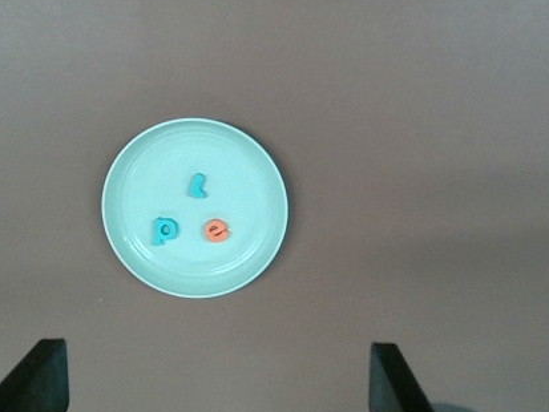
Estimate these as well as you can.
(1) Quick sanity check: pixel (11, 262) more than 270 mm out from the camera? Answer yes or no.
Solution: Yes.
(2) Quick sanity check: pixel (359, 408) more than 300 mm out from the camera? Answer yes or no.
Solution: Yes.
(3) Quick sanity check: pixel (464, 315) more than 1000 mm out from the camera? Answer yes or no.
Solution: No.
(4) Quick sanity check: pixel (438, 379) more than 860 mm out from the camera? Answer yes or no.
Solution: No.
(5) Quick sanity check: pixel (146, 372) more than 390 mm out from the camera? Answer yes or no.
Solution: Yes.
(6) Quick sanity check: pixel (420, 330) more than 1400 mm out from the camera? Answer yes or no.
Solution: No.
